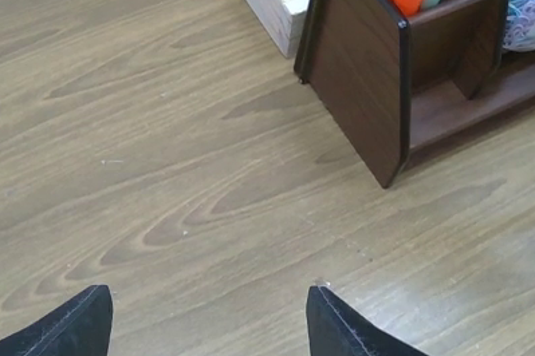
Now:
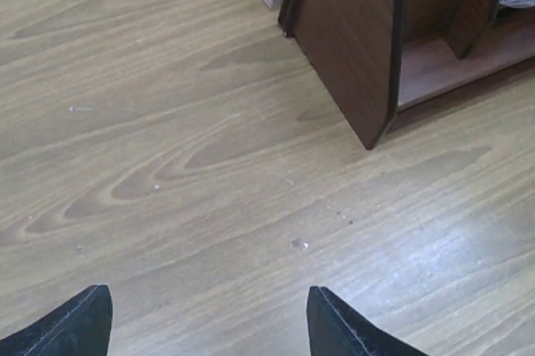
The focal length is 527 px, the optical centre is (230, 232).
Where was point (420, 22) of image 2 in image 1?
[428, 68]
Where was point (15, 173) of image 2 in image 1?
[54, 224]
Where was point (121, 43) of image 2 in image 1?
[147, 97]
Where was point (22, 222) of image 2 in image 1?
[61, 270]
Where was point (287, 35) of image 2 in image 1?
[303, 82]
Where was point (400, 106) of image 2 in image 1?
[412, 148]
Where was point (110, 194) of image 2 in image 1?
[142, 241]
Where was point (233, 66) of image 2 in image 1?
[253, 114]
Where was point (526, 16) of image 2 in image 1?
[532, 55]
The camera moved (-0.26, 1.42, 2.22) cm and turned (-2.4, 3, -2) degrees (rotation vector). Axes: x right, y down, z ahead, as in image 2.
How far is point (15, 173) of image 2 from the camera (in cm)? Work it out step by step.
Match in image 1: (54, 224)
Lens distortion: small
Corrected for the turn = (54, 224) rotated by (2.4, -3, 2) degrees = (23, 195)
Disparity in y = 195 - 173 = 22 px
Pixels from centre = 195 - 232 = -37 px
Depth = (focal length × move down - pixels from centre × move ahead) / disparity = (527 × 1.42 - (-37) × 2.22) / 22 = (748.34 - (-82.14)) / 22 = 830.48 / 22 = 37.7 cm
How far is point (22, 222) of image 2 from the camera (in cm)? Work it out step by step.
Match in image 1: (61, 270)
Lens distortion: small
Corrected for the turn = (61, 270) rotated by (2.4, -3, 2) degrees = (30, 242)
Disparity in y = 242 - 222 = 20 px
Pixels from centre = 242 - 232 = 10 px
Depth = (focal length × move down - pixels from centre × move ahead) / disparity = (527 × 1.42 - 10 × 2.22) / 20 = (748.34 - 22.2) / 20 = 726.14 / 20 = 36.3 cm
